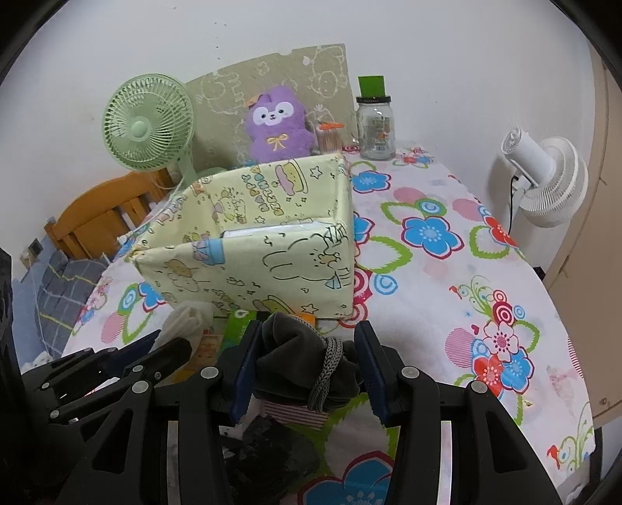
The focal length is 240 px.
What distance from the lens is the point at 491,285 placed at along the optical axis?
0.199 m

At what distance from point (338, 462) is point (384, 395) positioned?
0.112m

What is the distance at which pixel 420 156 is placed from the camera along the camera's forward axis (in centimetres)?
45.9

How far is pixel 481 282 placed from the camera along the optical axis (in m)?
0.206

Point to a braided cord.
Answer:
(326, 373)

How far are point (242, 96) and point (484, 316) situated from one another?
65.4cm

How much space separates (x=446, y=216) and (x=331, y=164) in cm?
17.8

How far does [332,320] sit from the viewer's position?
0.214 metres

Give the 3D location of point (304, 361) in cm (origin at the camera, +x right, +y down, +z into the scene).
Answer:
(-0.2, 3.9, 9.3)

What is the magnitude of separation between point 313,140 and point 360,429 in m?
0.518

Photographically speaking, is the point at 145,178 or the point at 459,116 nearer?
the point at 459,116

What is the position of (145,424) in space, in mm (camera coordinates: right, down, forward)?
(-47, 45, 45)

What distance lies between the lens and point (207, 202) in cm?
29.6

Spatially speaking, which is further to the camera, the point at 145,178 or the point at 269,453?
the point at 145,178

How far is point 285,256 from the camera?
157mm

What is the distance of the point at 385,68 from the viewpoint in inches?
16.25

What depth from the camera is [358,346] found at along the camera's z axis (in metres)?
0.104

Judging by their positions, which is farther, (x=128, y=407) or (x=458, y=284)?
(x=458, y=284)
